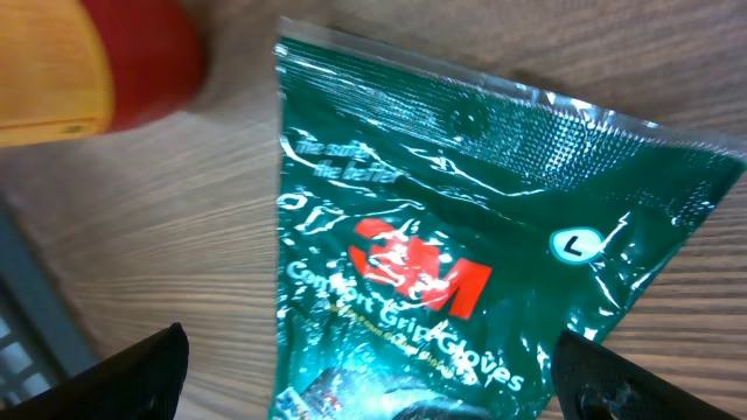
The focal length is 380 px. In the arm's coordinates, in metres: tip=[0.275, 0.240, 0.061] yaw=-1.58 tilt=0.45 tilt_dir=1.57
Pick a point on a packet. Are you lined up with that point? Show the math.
Packet: at (491, 204)
Going straight down, the gripper lands at: (436, 245)
Offset right in the picture ≈ 0.017 m
Offset up in the picture ≈ 0.020 m
Picture right, in the arm's axes = (cos(yaw), sin(yaw)) = (cos(-1.58), sin(-1.58)) = (-0.009, -1.000)
Picture up, in the arm's axes = (-sin(yaw), cos(yaw)) = (1.000, -0.009)
Move = offset right × picture right + offset up × picture up = 0.017 × (-0.009, -1.000) + 0.020 × (1.000, -0.009) = (0.020, -0.017) m
New position = tip + move = (0.275, 0.240) + (0.020, -0.017) = (0.295, 0.223) m
Distance to move = √(0.020² + (-0.017)²) = 0.026 m
Lined up (within 0.02 m)? 0.026 ≥ 0.02, so no
